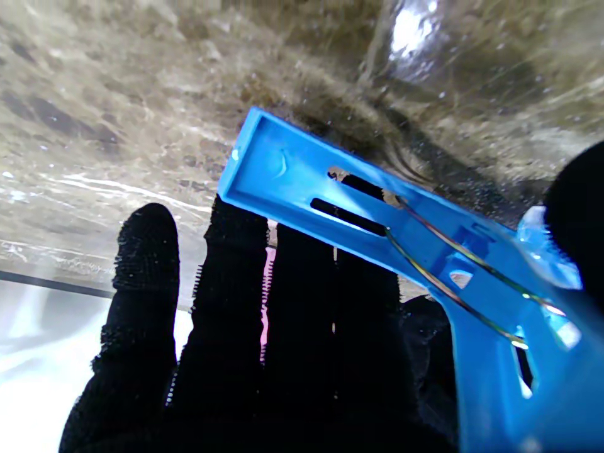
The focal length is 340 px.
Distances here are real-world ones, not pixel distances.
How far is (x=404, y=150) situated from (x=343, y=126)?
26 millimetres

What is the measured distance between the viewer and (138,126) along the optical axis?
5.06 inches

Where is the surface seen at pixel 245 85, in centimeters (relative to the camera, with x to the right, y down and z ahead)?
(-1.8, -4.4, 10.6)

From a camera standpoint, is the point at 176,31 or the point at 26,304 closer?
the point at 176,31

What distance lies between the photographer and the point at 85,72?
4.15 inches

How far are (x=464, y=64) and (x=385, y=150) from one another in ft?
0.14

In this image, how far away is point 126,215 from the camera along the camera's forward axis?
0.21m

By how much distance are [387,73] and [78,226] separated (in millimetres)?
235

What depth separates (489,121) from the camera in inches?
4.39

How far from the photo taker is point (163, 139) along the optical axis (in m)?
0.14

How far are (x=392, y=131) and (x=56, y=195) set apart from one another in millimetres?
188

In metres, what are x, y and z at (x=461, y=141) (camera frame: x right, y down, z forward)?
(0.056, -0.030, 0.122)

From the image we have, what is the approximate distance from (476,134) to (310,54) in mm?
64

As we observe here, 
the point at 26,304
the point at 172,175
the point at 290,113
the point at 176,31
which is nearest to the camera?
the point at 176,31

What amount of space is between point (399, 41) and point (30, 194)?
8.33 inches

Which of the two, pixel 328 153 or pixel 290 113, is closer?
pixel 328 153

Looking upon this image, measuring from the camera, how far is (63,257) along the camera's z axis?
324 mm

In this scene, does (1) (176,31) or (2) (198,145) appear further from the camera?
(2) (198,145)

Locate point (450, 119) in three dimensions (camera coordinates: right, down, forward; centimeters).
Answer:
(4.8, -3.5, 11.3)

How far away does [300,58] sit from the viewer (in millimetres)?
96

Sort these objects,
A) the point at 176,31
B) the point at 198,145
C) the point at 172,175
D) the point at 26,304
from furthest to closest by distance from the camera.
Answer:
the point at 26,304
the point at 172,175
the point at 198,145
the point at 176,31

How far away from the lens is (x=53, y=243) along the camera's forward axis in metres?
0.28

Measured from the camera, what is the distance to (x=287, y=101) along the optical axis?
0.364 ft
